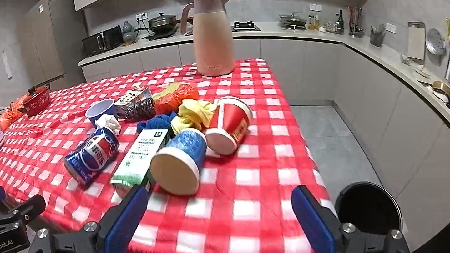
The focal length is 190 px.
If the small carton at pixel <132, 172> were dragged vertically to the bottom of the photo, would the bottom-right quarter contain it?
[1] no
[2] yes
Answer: 1
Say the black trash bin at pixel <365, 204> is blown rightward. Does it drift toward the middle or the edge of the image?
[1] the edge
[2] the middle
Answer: 1
